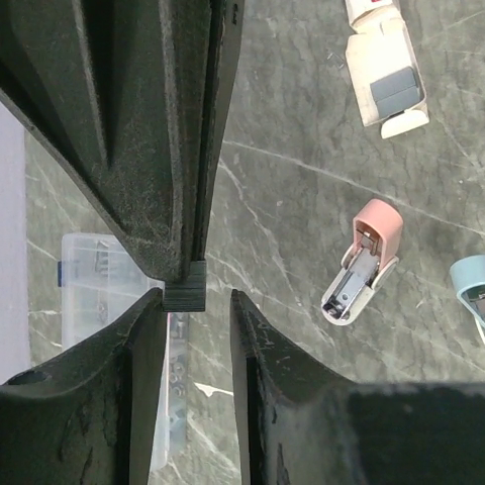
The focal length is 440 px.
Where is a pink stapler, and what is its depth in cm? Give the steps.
Pixel: (369, 260)
Opposite edges: (343, 256), (387, 274)
Span in pixels = √((387 − 343)² + (274 − 256)²) = 48 px
True span ≈ 3.0 cm
Distance from the camera = focal length × true span ÷ span in pixels = 440 × 3.0 ÷ 48 = 27.5 cm
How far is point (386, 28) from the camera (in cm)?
28.0
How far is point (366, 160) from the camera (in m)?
0.300
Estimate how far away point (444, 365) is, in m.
0.277
